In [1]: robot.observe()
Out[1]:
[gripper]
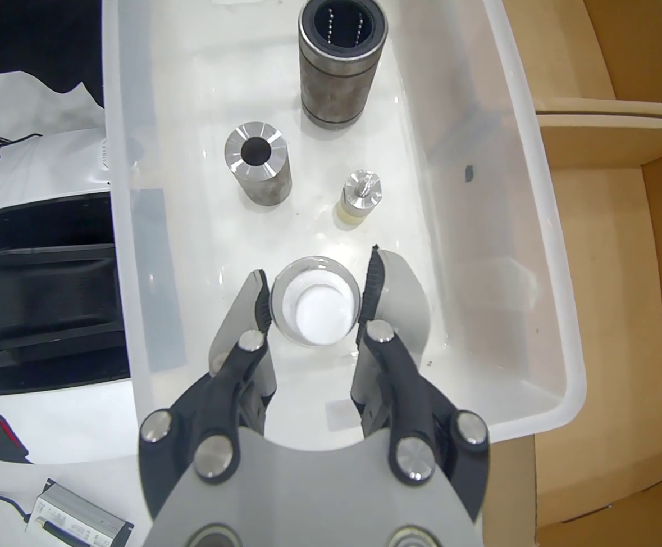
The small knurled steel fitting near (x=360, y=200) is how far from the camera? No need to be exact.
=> 166 mm
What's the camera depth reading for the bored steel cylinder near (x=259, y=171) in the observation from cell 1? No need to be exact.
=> 158 mm
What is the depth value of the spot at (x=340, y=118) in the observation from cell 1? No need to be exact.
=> 196 mm
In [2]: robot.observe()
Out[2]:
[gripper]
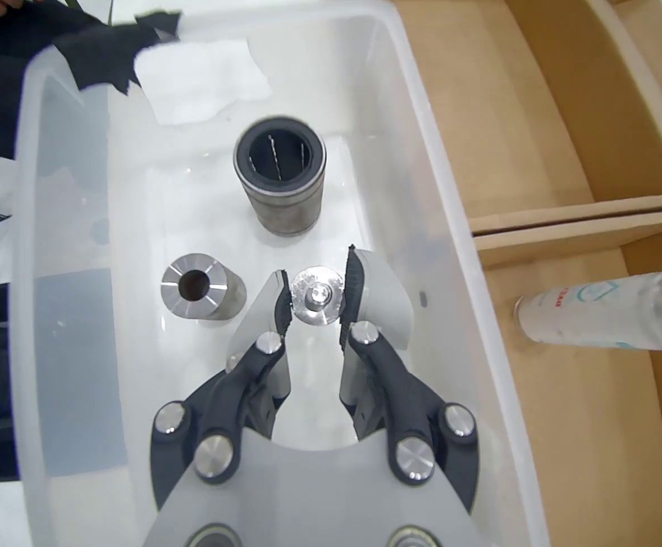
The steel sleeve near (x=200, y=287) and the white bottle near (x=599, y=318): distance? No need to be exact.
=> 228 mm
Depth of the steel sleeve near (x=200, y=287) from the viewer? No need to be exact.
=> 159 mm
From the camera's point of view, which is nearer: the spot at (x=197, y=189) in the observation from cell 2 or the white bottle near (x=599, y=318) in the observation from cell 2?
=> the white bottle near (x=599, y=318) in the observation from cell 2
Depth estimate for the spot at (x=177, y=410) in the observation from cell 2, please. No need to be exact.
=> 69 mm
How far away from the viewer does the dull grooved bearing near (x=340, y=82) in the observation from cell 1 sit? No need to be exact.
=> 159 mm
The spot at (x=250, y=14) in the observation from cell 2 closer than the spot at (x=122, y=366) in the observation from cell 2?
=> yes
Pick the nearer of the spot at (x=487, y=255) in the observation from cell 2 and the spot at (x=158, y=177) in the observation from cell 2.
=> the spot at (x=487, y=255) in the observation from cell 2
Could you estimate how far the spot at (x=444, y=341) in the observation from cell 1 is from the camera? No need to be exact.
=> 210 mm
